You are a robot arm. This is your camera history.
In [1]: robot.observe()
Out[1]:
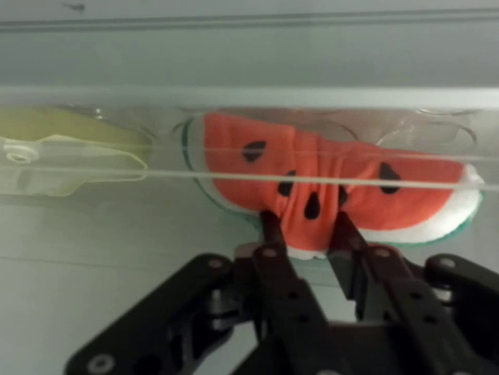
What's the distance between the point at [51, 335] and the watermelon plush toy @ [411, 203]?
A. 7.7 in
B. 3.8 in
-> A. 7.7 in
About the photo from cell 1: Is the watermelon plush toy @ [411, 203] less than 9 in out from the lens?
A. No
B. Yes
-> B. Yes
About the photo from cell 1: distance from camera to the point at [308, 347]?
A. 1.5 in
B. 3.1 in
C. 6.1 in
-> B. 3.1 in
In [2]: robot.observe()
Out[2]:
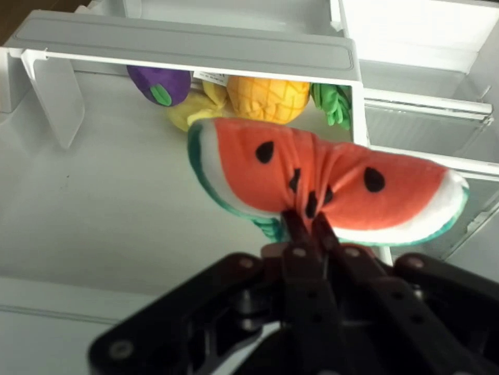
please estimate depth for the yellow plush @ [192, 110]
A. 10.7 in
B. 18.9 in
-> B. 18.9 in
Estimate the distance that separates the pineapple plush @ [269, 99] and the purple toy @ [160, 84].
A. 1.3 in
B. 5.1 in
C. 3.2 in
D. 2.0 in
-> B. 5.1 in
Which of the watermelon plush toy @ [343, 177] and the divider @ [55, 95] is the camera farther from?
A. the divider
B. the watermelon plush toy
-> A. the divider
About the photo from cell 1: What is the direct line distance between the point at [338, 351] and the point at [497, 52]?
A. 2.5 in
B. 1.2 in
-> A. 2.5 in
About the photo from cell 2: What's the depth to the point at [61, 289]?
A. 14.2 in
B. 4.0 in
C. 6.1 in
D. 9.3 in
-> D. 9.3 in
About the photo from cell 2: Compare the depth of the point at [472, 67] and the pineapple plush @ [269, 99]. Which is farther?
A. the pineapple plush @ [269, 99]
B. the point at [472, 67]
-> B. the point at [472, 67]
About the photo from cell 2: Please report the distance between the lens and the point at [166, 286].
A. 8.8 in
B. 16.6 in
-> B. 16.6 in
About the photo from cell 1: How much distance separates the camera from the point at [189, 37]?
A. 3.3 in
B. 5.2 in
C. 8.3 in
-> A. 3.3 in
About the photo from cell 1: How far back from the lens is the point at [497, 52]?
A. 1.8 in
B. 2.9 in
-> B. 2.9 in
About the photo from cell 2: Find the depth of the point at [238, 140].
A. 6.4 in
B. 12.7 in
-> A. 6.4 in
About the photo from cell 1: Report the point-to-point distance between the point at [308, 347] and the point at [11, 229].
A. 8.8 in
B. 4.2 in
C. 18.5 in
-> A. 8.8 in
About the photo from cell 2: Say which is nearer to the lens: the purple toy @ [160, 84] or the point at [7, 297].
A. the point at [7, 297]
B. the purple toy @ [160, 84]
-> A. the point at [7, 297]
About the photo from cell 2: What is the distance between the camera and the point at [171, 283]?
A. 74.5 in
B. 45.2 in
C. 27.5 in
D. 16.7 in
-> D. 16.7 in
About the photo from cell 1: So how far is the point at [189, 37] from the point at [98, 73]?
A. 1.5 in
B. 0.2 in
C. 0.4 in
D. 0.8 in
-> D. 0.8 in
